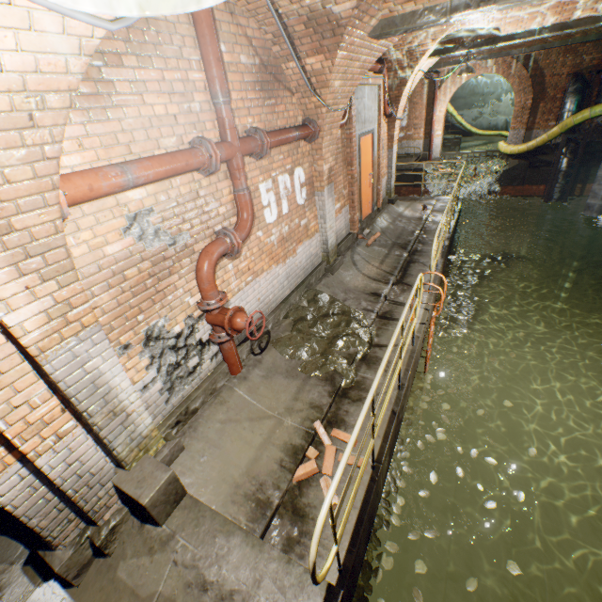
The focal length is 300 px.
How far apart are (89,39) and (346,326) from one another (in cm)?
460

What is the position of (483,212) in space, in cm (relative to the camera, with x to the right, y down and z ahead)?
(948, -463, 1568)

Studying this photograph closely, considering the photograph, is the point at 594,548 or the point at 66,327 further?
the point at 594,548

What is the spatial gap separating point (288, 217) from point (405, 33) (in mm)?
3116

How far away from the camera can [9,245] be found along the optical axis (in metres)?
1.87

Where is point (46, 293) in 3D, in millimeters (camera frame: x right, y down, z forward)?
(-1791, -56, 2119)

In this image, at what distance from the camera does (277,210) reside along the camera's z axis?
16.0 ft

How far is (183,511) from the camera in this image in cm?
303

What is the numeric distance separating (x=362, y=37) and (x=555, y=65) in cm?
1556

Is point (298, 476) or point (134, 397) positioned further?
point (298, 476)

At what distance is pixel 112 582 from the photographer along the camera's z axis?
2.80 m

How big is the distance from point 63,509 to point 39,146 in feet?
9.91

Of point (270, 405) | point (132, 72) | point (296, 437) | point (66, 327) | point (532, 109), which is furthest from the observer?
point (532, 109)

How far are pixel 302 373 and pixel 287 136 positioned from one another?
3.54 m

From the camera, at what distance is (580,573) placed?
632 cm

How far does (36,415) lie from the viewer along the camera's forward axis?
2.30 m

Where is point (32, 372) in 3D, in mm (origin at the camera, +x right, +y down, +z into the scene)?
(-1992, 527, 2232)

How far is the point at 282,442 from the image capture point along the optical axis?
370 centimetres

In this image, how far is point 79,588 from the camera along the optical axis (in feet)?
9.31

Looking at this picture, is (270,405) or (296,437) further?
(270,405)

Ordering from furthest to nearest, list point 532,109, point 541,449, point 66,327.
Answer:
point 532,109
point 541,449
point 66,327

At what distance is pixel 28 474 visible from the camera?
2.45 meters

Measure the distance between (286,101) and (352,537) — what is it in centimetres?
566
